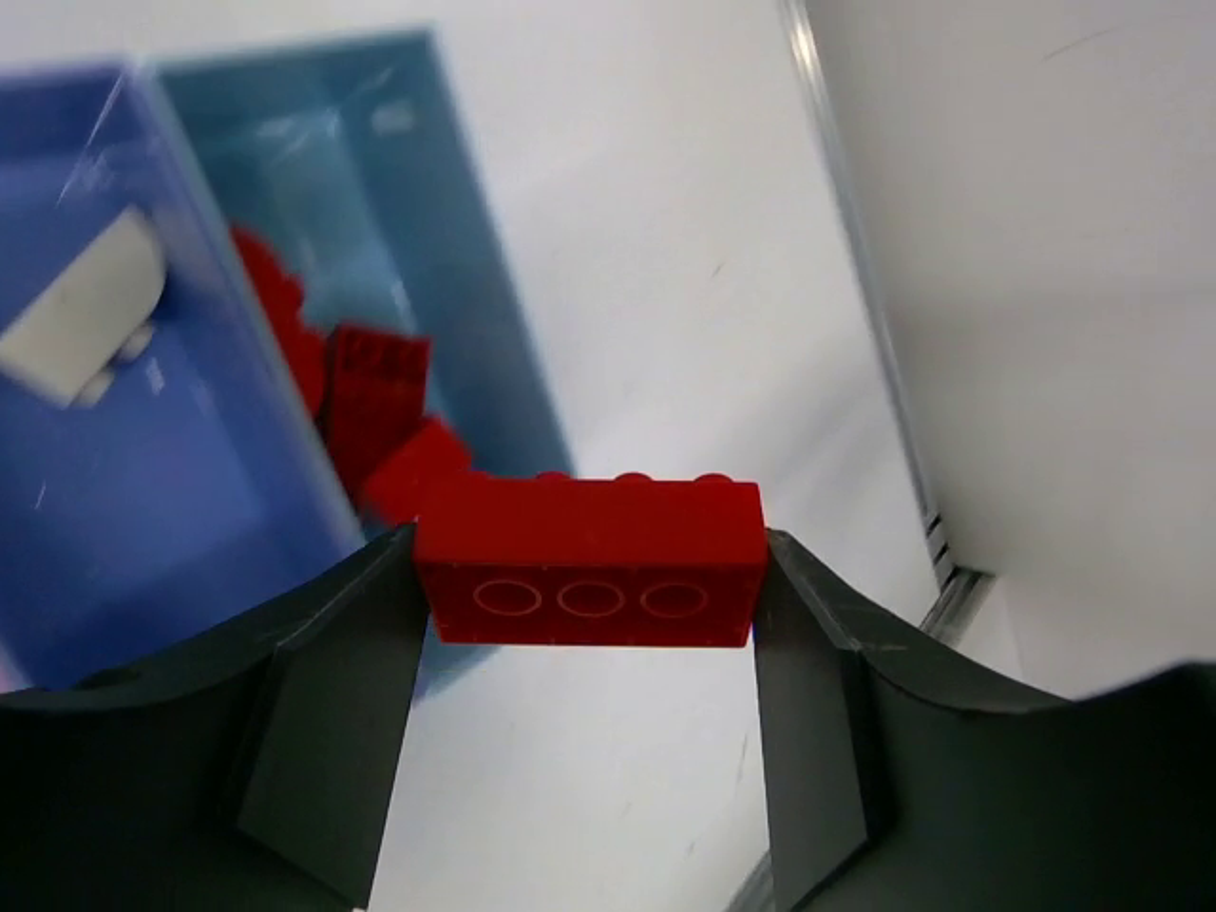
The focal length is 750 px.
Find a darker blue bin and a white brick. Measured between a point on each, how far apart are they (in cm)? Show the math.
Darker blue bin: at (113, 493), depth ≈ 21.4 cm
White brick: at (86, 322), depth ≈ 18.0 cm
Gap across the image ≈ 4.6 cm
Depth gap = 21.4 - 18.0 = 3.4 cm
Total distance = √(gap across the image² + depth gap²) = √(4.6² + 3.4²) = 5.7 cm
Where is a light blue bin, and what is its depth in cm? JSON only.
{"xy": [487, 285], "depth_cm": 22.6}
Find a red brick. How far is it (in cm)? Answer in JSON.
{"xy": [589, 561], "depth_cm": 13.1}
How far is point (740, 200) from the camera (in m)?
0.383
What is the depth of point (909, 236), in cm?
49.0
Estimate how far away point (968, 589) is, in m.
0.611
